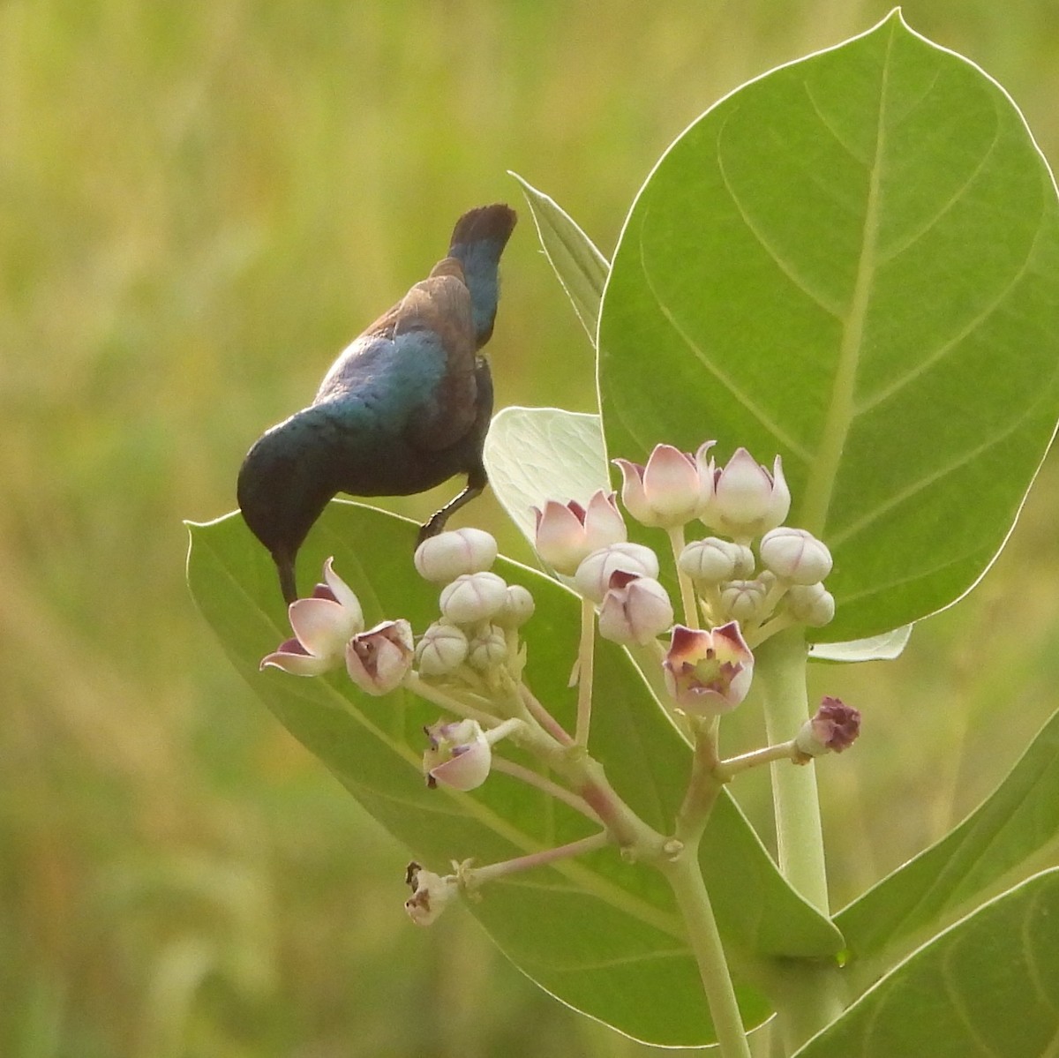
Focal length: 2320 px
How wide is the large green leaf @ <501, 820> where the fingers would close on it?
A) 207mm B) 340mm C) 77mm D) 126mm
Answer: C
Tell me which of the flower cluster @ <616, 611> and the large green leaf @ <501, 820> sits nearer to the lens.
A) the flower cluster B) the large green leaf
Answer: A
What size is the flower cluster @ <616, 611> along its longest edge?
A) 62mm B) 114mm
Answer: B
